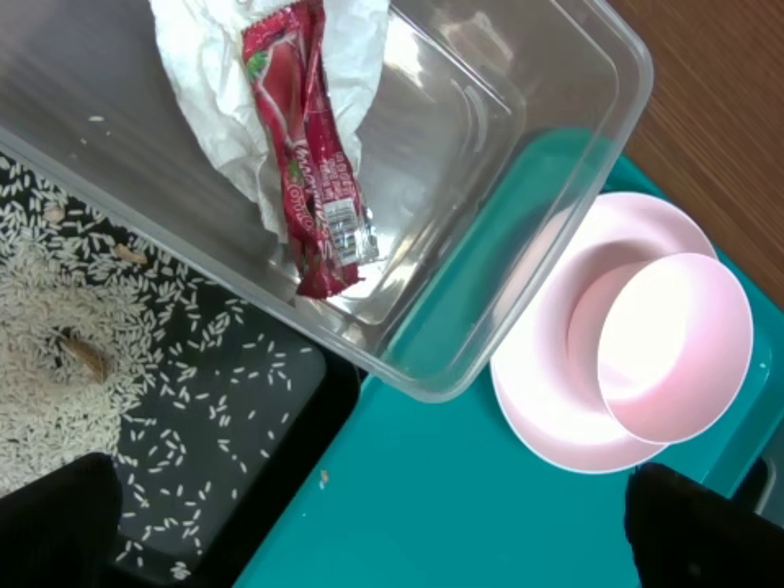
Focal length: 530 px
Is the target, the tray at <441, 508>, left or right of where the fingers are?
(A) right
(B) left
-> A
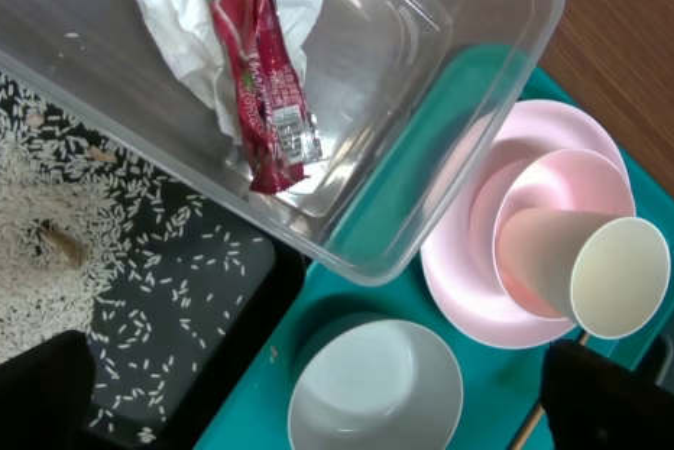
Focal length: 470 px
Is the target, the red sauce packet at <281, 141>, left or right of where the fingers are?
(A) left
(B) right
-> A
